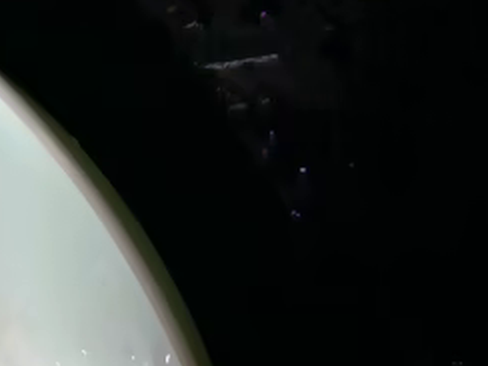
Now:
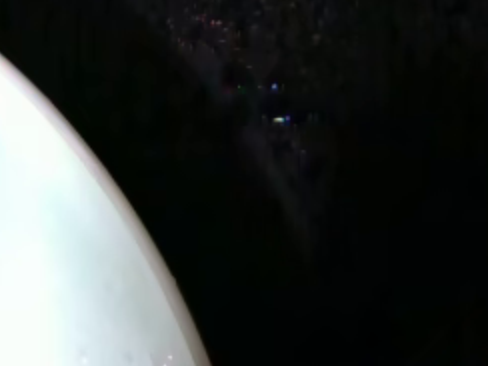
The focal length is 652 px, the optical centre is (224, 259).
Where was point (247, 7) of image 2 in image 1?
out of view
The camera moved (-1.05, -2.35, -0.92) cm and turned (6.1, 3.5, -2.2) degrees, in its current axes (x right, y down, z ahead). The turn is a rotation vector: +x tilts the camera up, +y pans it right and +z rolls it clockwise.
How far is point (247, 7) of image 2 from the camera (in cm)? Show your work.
Same point in image 1: out of view, so can't triangulate
Depth by eye ~ 9.3 cm
